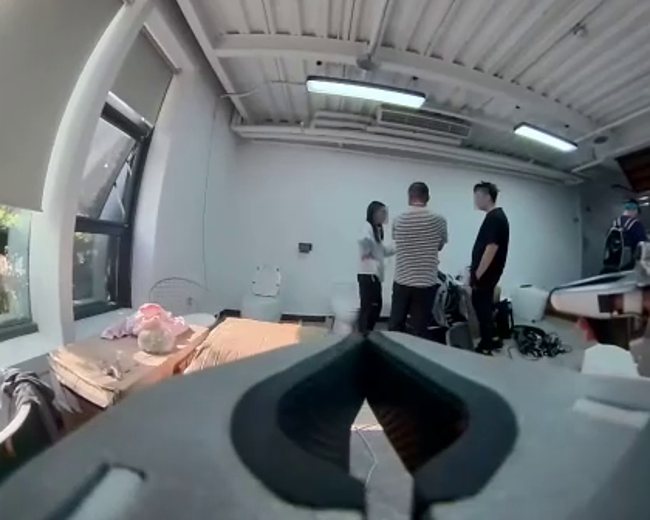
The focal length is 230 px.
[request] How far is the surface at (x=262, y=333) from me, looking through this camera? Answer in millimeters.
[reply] 1075 mm
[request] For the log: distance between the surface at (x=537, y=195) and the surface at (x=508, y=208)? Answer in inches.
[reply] 35.1 in
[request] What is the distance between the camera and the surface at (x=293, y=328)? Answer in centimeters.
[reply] 114.2 cm
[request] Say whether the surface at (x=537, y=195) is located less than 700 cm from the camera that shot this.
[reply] Yep
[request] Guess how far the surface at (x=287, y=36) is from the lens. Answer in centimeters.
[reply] 147.6 cm
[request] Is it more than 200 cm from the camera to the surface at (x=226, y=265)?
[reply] Yep
